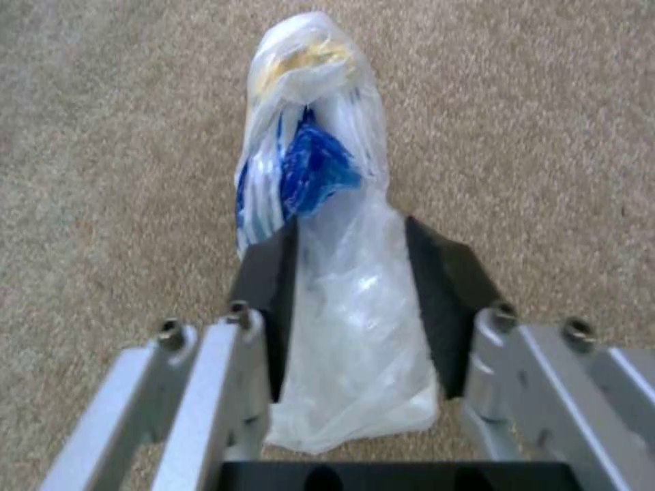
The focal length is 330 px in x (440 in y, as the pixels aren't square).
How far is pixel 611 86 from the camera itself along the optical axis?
0.671 ft

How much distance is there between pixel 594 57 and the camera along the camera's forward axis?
210mm

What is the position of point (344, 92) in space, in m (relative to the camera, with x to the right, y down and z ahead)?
(0.006, -0.048, 0.139)

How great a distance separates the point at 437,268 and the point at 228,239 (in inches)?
4.55

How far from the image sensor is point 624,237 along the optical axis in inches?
6.97

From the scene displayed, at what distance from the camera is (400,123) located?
0.648 feet

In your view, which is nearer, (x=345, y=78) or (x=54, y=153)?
(x=345, y=78)

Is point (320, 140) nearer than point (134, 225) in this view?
Yes

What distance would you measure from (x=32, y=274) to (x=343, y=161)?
174 mm

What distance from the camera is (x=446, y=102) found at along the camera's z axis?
20.1 cm

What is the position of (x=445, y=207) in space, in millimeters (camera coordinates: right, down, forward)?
(64, -16, 183)

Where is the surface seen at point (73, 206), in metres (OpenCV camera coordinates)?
(-0.145, -0.016, 0.185)

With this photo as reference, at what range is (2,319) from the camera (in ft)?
0.551

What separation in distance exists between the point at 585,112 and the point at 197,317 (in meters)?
0.240

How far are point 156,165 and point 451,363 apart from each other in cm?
17.7

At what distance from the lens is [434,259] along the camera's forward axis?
106 millimetres

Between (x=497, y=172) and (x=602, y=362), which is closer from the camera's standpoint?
(x=602, y=362)

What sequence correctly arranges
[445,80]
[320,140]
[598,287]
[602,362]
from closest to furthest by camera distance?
[602,362]
[320,140]
[598,287]
[445,80]

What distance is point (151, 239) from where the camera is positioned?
0.586ft

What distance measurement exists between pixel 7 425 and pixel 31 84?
154 millimetres

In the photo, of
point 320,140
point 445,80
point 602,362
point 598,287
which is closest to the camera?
point 602,362

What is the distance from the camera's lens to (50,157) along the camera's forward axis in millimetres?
193

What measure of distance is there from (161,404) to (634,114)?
0.878ft
